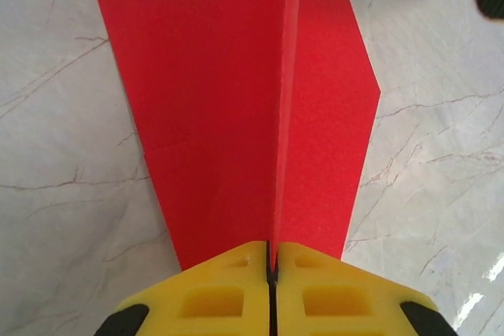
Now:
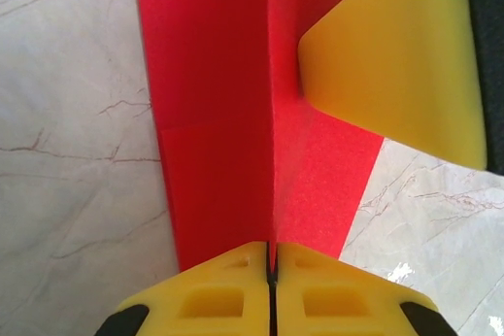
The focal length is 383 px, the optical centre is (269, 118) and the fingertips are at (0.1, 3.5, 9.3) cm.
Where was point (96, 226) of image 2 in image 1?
[133, 232]
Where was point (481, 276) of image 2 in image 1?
out of view
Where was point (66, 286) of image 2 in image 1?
[119, 282]
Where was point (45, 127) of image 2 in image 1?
[79, 164]
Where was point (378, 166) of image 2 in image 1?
[377, 142]
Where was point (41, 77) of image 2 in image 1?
[69, 128]
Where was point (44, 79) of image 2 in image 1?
[71, 129]
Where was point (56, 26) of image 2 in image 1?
[72, 89]
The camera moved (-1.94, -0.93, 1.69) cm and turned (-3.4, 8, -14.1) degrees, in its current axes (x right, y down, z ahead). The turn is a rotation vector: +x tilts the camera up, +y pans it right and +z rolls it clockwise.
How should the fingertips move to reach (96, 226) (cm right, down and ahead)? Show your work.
In image 1: (133, 232)
Lens distortion: small
With the camera's turn undone = (133, 232) rotated by (3.4, -8, 14.1) degrees = (49, 170)
Shift in y = 170 - 226 = -56 px
Pixels from centre = 170 - 118 = 52 px
Depth = (focal length × move down - pixels from centre × move ahead) / shift = (383 × (-0.93) - 52 × 1.69) / (-56) = (-356.19 - 87.88) / (-56) = -444.07 / (-56) = 7.9 cm
Right of the camera = (x - centre x) × depth / focal length = (96 - 269) × 7.9 / 383 = -3.6 cm
Down from the camera = (y - centre y) × depth / focal length = (226 - 118) × 7.9 / 383 = 2.2 cm
From the fingertips = (right, down, depth) - fingertips = (-3.6, 2.2, 7.9) - (0.1, 3.5, 9.3) = (-3.7, -1.3, -1.4) cm
Between the fingers? maybe
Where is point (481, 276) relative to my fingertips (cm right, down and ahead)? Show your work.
In image 1: out of view, so can't triangulate
Estimated depth ≈ 18.0 cm
Right of the camera ≈ 10.1 cm
Down from the camera ≈ 7.5 cm
From the fingertips = (right, down, depth) - fingertips = (10.1, 7.5, 18.0) - (0.1, 3.5, 9.3) = (10.0, 4.0, 8.7) cm
Between the fingers? no
